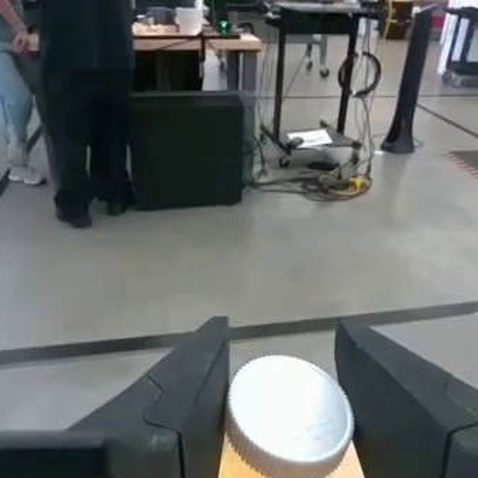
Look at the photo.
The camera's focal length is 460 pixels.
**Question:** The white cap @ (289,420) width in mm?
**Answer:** roughly 24 mm

